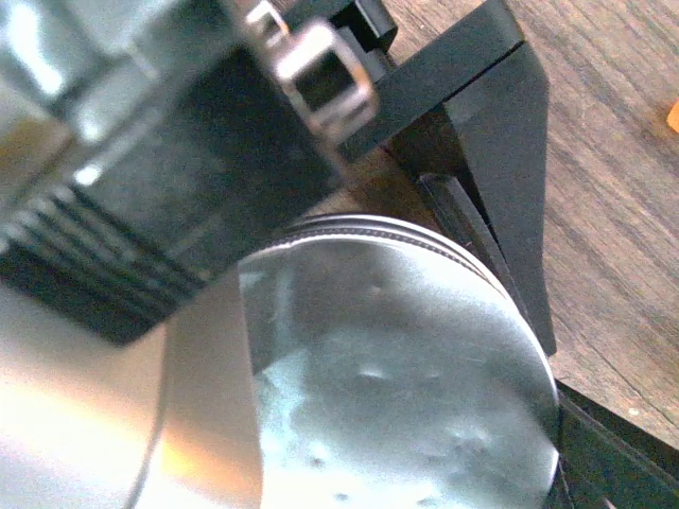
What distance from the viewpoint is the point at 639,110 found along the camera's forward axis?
0.131m

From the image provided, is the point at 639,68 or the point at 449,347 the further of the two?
the point at 639,68

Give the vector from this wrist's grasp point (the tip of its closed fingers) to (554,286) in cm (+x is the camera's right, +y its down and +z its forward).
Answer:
(7.3, -2.3, 4.6)

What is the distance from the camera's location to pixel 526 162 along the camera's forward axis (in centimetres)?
7.7

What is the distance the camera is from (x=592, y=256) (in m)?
0.139

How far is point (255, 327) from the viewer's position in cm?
7.9

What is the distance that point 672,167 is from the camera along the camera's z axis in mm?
133

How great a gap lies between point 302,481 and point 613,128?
13.8cm

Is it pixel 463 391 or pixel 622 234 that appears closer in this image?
pixel 463 391

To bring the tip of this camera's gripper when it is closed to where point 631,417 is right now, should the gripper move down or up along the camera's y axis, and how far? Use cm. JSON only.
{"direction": "down", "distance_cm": 2.4}

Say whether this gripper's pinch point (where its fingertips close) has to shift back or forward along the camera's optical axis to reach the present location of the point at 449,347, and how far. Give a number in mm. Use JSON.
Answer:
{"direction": "back", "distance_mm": 19}

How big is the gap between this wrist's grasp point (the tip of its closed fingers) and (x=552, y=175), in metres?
0.101

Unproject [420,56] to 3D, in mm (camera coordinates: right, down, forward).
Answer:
(13, -32, 67)

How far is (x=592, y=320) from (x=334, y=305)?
0.111 metres

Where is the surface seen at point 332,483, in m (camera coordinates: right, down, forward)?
(-0.001, 0.045, 0.081)

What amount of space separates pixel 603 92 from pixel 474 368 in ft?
0.356

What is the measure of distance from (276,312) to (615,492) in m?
0.064

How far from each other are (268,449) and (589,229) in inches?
4.82

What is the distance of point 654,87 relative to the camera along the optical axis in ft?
0.425

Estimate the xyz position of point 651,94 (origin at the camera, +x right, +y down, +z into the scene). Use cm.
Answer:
(10.0, -5.1, 13.0)

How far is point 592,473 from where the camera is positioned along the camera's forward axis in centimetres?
7.2

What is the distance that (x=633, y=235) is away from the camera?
13.7 cm

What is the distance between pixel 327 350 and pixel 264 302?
0.015 metres

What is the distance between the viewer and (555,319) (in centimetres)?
14.3

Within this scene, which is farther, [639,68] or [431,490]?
[639,68]
